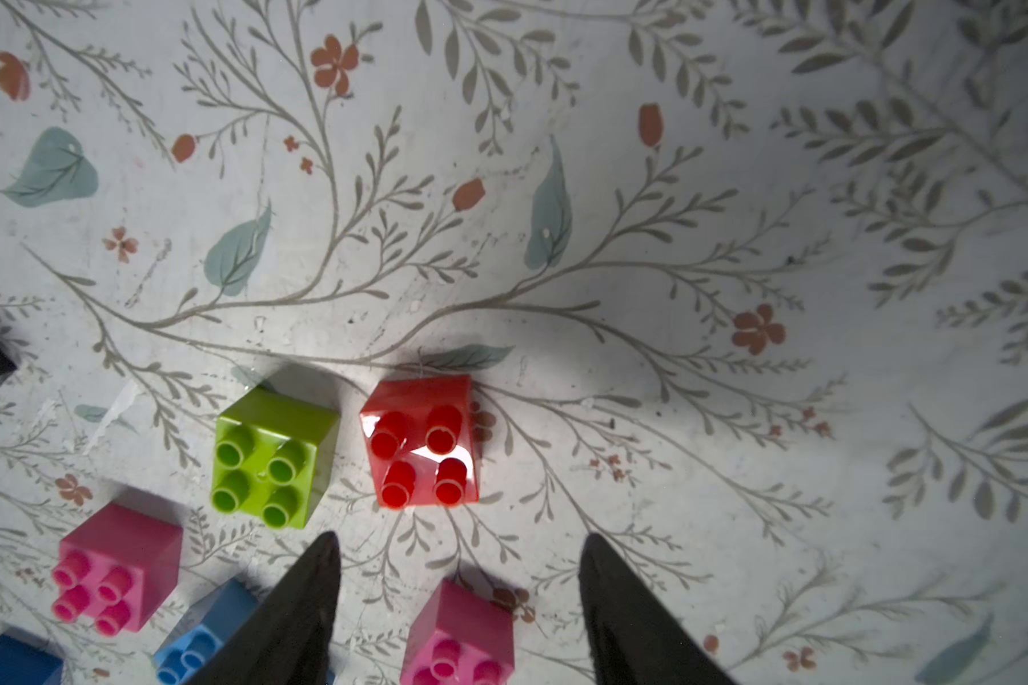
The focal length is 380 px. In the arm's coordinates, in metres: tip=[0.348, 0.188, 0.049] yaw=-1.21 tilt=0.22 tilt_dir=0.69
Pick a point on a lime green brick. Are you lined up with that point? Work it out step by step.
Lime green brick: pixel (271, 455)
Spot straight below the gripper: (471, 497)
Offset right in the image ≈ -0.063 m
Offset up in the image ≈ 0.010 m
Image right, in the arm's axes = (cos(yaw), sin(yaw)) = (cos(-1.21), sin(-1.21)) = (0.353, -0.936)
Image up, in the arm's axes = (-sin(yaw), cos(yaw)) = (0.936, 0.353)
Move = offset right × image right + offset up × image up = -0.063 × (0.353, -0.936) + 0.010 × (0.936, 0.353) = (-0.013, 0.062) m
New position = tip + move = (0.348, 0.188) + (-0.013, 0.062) = (0.335, 0.250) m
Length of the move = √((-0.013)² + 0.062²) = 0.063 m
Lined up (within 0.02 m)? 0.063 ≥ 0.02, so no
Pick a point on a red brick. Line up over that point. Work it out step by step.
Red brick: pixel (420, 440)
Spot straight below the gripper: (471, 497)
Offset right in the image ≈ -0.016 m
Offset up in the image ≈ 0.018 m
Image right, in the arm's axes = (cos(yaw), sin(yaw)) = (cos(-1.21), sin(-1.21)) = (0.353, -0.936)
Image up, in the arm's axes = (-sin(yaw), cos(yaw)) = (0.936, 0.353)
Move = offset right × image right + offset up × image up = -0.016 × (0.353, -0.936) + 0.018 × (0.936, 0.353) = (0.011, 0.021) m
New position = tip + move = (0.348, 0.188) + (0.011, 0.021) = (0.359, 0.209) m
Length of the move = √(0.011² + 0.021²) = 0.024 m
Lined up already (within 0.02 m)? 0.024 ≥ 0.02, so no
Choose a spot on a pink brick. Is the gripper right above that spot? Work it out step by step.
Pink brick: pixel (460, 634)
Spot straight below the gripper: (471, 497)
Offset right in the image ≈ -0.004 m
Offset up in the image ≈ -0.056 m
Image right, in the arm's axes = (cos(yaw), sin(yaw)) = (cos(-1.21), sin(-1.21)) = (0.353, -0.936)
Image up, in the arm's axes = (-sin(yaw), cos(yaw)) = (0.936, 0.353)
Move = offset right × image right + offset up × image up = -0.004 × (0.353, -0.936) + (-0.056) × (0.936, 0.353) = (-0.054, -0.016) m
New position = tip + move = (0.348, 0.188) + (-0.054, -0.016) = (0.294, 0.172) m
Length of the move = √((-0.054)² + (-0.016)²) = 0.056 m
Lined up (within 0.02 m)? 0.056 ≥ 0.02, so no
